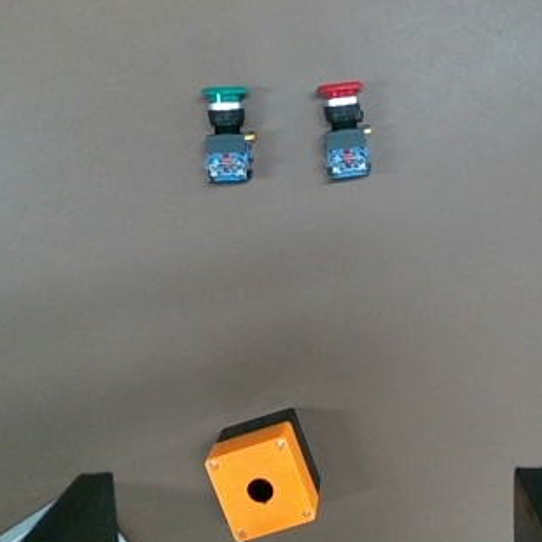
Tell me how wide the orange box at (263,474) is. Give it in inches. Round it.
3 inches.

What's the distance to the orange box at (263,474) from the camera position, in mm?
557 millimetres.

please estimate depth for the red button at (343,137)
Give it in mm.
550 millimetres.

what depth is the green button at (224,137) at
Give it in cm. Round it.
55 centimetres.

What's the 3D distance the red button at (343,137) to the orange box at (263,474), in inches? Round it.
11 inches.

